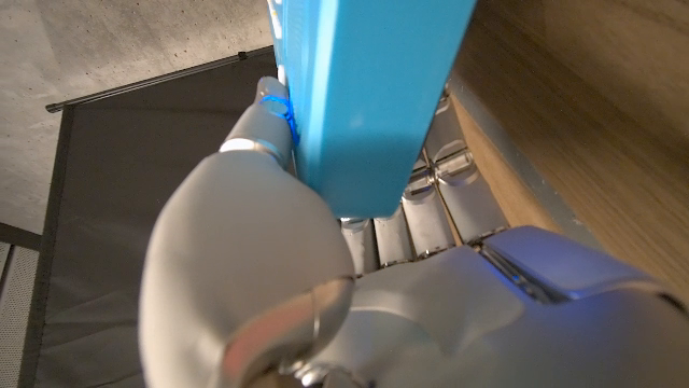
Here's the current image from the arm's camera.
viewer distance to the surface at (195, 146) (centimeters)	64.1
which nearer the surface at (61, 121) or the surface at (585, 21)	surface at (585, 21)
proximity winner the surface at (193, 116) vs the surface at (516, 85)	surface at (516, 85)
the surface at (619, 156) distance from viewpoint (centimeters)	14.4
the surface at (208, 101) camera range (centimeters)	70.3
